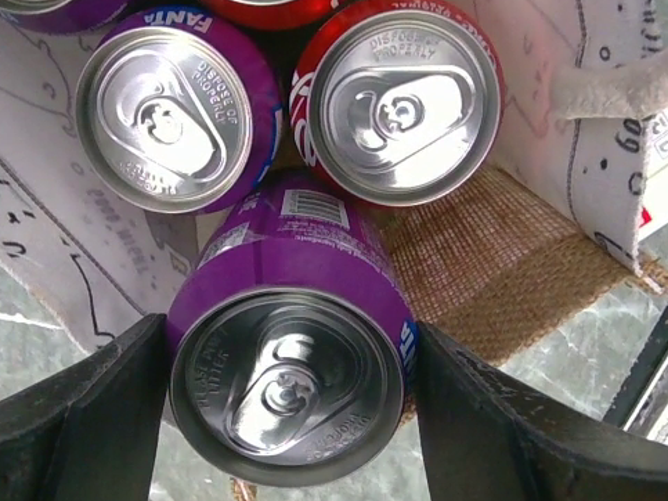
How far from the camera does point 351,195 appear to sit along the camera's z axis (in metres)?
0.169

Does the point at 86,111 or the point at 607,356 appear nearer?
the point at 86,111

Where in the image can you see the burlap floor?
[508, 256]

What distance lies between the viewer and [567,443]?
0.074m

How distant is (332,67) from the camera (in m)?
0.152

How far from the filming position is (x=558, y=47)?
0.478 feet

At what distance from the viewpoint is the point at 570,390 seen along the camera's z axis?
0.329 m

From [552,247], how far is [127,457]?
119 millimetres

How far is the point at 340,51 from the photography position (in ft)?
0.495

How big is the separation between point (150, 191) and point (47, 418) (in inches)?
3.97

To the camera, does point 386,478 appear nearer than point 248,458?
No

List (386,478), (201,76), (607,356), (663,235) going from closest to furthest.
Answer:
(201,76), (663,235), (607,356), (386,478)

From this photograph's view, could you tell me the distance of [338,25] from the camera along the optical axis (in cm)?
15.2

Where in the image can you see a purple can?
(286, 339)

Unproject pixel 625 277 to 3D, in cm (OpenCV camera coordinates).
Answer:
(7.0, 0.7, 13.5)

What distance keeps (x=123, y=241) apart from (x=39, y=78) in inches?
2.33

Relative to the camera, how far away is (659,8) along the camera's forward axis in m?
0.252

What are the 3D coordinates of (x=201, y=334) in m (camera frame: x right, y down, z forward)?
(-0.030, 0.019, 0.119)
